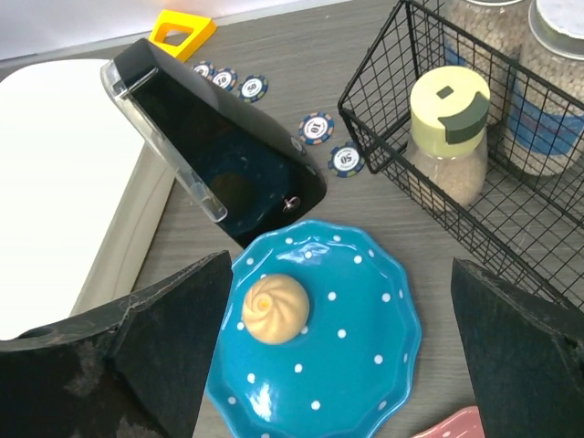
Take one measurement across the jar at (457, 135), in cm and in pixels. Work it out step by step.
True size ~ 4.6 cm
Edge pixels: (410, 134), (485, 137)
Size in the image = sqrt((485 - 410)**2 + (137 - 134)**2) = 75 px
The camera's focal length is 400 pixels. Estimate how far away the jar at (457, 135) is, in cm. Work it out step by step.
Depth = focal length * true size / size in the image = 400 * 4.6 / 75 = 24.5 cm
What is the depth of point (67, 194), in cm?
49.6
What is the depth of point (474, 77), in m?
0.236
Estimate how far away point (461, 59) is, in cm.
25.7
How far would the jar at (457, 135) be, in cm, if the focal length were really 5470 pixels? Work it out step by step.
Depth = focal length * true size / size in the image = 5470 * 4.6 / 75 = 335.5 cm
